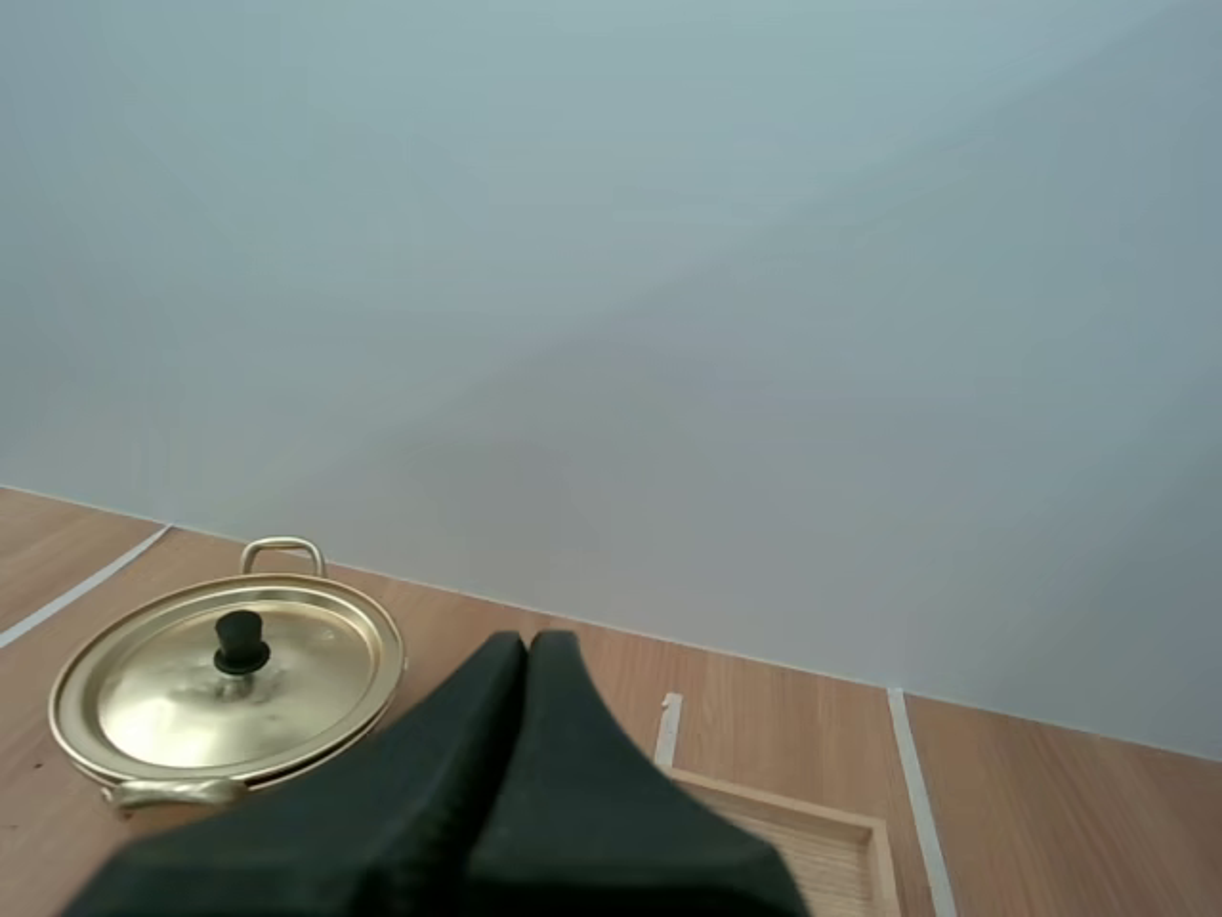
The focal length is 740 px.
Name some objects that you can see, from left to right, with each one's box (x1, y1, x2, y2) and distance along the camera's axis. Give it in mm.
gold pot with lid: [50, 537, 405, 810]; 377 mm
wooden tray: [668, 770, 899, 917]; 407 mm

